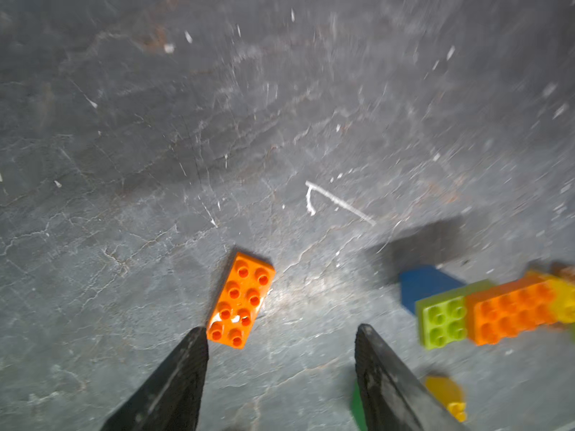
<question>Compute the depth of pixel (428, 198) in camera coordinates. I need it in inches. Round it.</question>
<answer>approximately 8 in</answer>
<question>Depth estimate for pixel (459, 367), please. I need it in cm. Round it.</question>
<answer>approximately 26 cm</answer>
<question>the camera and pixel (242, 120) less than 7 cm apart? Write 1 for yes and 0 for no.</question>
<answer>0</answer>
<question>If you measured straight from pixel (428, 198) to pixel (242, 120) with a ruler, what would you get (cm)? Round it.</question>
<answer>approximately 17 cm</answer>
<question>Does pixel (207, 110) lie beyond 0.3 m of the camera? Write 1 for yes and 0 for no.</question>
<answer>0</answer>
